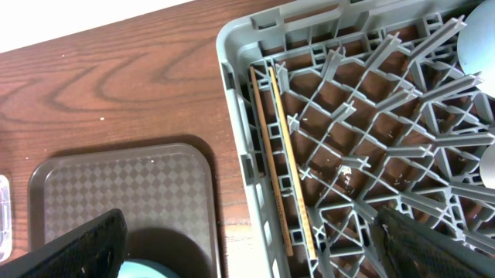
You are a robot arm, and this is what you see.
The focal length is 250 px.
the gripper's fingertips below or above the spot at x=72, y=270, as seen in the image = Above.
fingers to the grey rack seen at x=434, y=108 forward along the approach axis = 20.7 cm.
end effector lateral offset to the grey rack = 21.8 cm right.
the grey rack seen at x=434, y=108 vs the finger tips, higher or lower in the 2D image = Higher.
